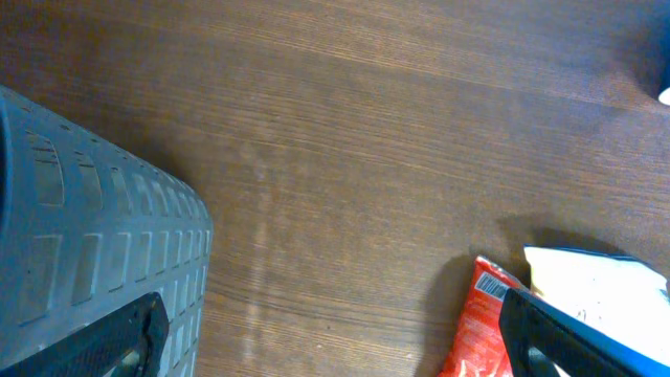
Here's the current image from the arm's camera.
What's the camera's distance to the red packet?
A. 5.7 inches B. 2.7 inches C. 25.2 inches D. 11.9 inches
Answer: D
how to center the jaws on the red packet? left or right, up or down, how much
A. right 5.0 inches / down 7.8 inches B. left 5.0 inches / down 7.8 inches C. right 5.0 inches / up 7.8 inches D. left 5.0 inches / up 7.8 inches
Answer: A
